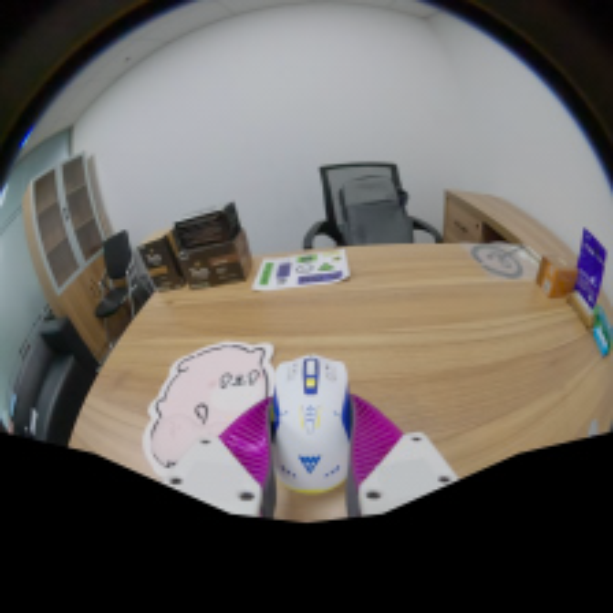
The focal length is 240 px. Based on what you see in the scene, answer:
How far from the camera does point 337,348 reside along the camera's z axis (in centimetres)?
33.2

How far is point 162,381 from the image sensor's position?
0.321 meters

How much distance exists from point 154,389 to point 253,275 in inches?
13.13

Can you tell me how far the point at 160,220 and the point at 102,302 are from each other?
883mm

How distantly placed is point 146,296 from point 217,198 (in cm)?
121.3

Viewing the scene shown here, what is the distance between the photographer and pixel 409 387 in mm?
261

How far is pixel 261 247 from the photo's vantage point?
1.761 m

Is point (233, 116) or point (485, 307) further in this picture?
point (233, 116)

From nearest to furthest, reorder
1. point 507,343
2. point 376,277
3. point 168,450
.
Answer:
1. point 168,450
2. point 507,343
3. point 376,277

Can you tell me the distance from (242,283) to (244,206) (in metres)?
1.269

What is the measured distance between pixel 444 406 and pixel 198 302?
1.624 ft

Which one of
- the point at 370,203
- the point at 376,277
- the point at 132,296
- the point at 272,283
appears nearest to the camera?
the point at 376,277

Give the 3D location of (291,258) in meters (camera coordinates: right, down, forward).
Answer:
(-0.037, -0.114, 0.572)

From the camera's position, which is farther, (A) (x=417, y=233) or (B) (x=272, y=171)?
(A) (x=417, y=233)

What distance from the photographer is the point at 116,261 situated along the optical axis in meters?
1.502

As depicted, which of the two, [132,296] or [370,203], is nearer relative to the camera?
[370,203]

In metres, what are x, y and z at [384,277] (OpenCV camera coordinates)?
(0.153, -0.055, 0.454)

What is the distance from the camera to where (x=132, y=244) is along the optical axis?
5.796 feet

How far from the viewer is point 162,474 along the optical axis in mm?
186

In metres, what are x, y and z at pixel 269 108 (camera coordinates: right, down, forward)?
(-0.240, -1.272, 1.122)

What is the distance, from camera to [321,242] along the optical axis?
5.583 ft

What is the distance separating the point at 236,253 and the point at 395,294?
0.330 metres

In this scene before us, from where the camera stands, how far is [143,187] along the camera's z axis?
1.441 meters
